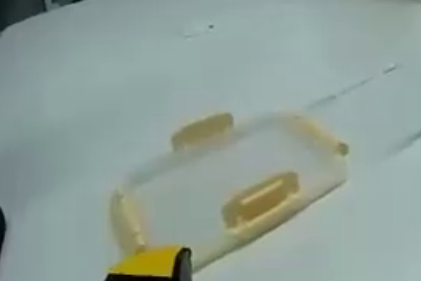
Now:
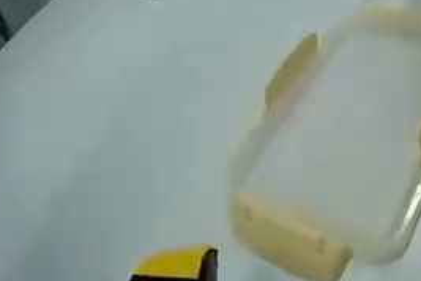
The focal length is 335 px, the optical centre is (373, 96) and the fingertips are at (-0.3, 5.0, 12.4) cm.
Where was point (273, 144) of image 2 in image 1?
[166, 175]
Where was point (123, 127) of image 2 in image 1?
[103, 117]
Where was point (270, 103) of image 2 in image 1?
[176, 146]
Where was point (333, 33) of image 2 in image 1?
[257, 120]
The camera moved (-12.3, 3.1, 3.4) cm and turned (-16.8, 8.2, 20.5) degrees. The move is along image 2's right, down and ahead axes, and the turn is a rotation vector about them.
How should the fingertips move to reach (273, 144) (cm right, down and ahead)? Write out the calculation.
Match in image 1: (166, 175)
Lens distortion: too large to triangulate
Estimated depth ≈ 19.7 cm
Right of the camera ≈ -6.1 cm
Down from the camera ≈ 2.9 cm
From the fingertips = (right, down, depth) - fingertips = (-6.1, 2.9, 19.7) - (-0.3, 5.0, 12.4) = (-5.8, -2.1, 7.3) cm
Would the fingertips close on that exact spot? no
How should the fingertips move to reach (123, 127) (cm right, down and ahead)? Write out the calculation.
Match in image 1: (103, 117)
Lens distortion: too large to triangulate
Estimated depth ≈ 21.6 cm
Right of the camera ≈ -20.3 cm
Down from the camera ≈ 2.5 cm
From the fingertips = (right, down, depth) - fingertips = (-20.3, 2.5, 21.6) - (-0.3, 5.0, 12.4) = (-20.0, -2.5, 9.2) cm
Would the fingertips close on that exact spot? no
